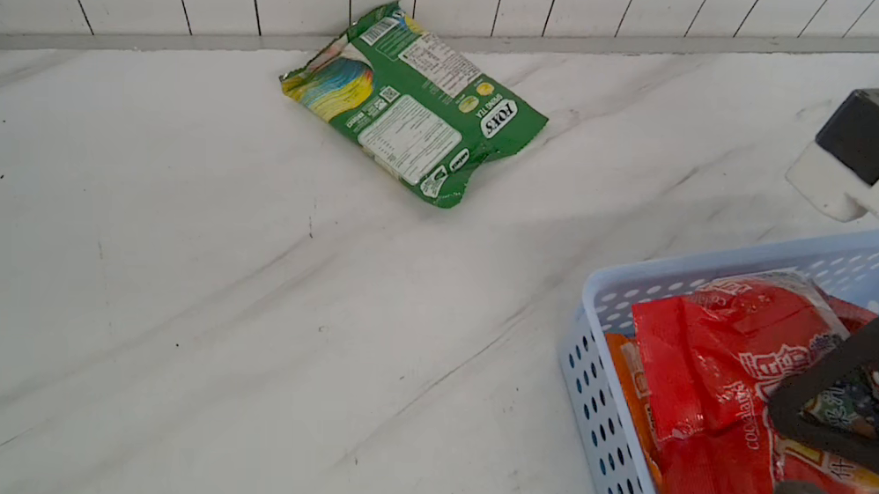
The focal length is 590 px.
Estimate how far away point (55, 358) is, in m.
0.35
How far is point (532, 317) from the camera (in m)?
0.41
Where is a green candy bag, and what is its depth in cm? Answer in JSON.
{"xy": [391, 86], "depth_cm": 46.7}
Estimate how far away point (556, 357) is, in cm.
39.6
